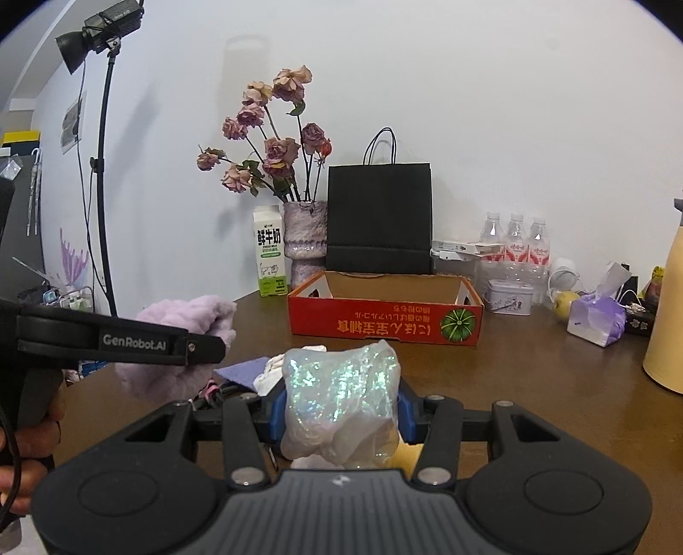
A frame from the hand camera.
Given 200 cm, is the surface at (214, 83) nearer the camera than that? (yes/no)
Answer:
Yes.
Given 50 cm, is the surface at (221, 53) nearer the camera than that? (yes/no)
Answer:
No.
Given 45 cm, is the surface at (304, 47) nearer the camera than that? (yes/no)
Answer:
No.
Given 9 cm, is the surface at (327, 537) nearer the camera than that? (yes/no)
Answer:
Yes.
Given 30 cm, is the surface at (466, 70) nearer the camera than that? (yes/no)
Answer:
No.
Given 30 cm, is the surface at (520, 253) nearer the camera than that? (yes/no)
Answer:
No.
